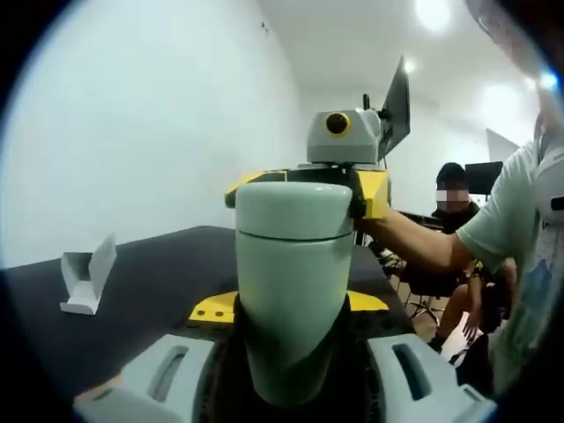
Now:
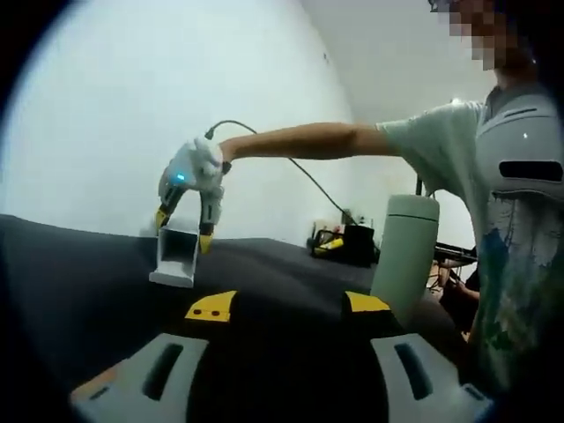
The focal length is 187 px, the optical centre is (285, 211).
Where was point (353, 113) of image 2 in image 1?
[299, 82]
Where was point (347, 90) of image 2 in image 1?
[291, 59]
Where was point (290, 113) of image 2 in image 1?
[218, 88]
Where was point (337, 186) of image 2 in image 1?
[283, 158]
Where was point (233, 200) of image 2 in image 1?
[156, 194]
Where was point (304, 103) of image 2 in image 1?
[236, 75]
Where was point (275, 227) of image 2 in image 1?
[212, 213]
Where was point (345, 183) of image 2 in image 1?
[291, 155]
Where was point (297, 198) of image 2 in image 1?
[234, 178]
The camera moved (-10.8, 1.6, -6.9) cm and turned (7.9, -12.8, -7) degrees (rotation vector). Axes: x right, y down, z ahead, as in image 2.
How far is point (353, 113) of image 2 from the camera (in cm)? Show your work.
Match in image 1: (299, 82)
Lens distortion: too large to triangulate
Depth ~ 210.3 cm
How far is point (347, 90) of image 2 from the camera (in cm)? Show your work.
Match in image 1: (291, 59)
Lens distortion: too large to triangulate
Depth ~ 172.7 cm
